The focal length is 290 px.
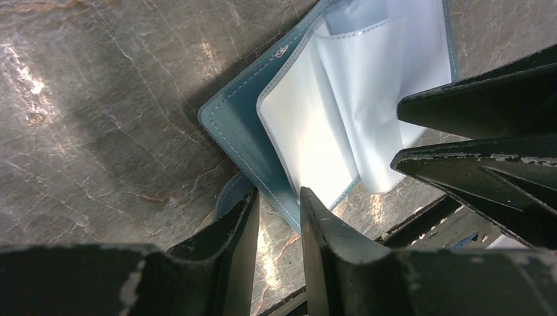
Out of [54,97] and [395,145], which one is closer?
[54,97]

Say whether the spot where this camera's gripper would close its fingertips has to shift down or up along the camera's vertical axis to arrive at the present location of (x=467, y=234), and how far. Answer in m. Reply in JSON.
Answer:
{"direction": "down", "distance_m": 0.069}

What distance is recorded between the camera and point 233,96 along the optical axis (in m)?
0.126

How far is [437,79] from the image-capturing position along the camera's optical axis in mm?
180

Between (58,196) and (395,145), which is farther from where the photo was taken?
(395,145)

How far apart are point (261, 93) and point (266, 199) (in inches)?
2.41

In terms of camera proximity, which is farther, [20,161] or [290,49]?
[290,49]

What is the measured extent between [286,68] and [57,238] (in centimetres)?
11.6

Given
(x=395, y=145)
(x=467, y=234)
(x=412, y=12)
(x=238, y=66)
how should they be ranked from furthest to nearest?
(x=467, y=234) → (x=395, y=145) → (x=412, y=12) → (x=238, y=66)

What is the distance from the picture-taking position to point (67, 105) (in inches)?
3.86

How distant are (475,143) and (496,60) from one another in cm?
16.7

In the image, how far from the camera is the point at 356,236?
0.282 feet

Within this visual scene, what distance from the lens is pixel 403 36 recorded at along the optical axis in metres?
0.151

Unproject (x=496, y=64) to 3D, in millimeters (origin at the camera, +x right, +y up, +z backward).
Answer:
(177, 78, -234)

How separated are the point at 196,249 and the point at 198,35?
0.269 feet

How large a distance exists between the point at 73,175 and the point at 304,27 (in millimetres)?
114

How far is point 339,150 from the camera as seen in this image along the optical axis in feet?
0.535

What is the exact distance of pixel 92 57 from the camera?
0.097 metres

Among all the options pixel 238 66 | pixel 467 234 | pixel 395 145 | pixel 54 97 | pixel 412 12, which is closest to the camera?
pixel 54 97

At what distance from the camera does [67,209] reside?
0.359 feet

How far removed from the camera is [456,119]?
0.486 ft

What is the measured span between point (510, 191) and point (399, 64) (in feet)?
0.268

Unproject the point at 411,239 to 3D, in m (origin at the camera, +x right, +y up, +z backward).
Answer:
(0.122, -0.076, -0.270)

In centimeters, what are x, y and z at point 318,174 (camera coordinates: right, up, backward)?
(2.0, -0.9, -15.9)

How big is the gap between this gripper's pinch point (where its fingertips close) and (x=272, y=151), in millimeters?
23

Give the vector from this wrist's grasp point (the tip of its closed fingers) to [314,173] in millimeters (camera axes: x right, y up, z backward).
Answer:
(20, 11, -8)

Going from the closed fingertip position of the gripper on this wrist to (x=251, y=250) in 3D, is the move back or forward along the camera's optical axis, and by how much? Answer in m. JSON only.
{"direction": "back", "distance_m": 0.038}
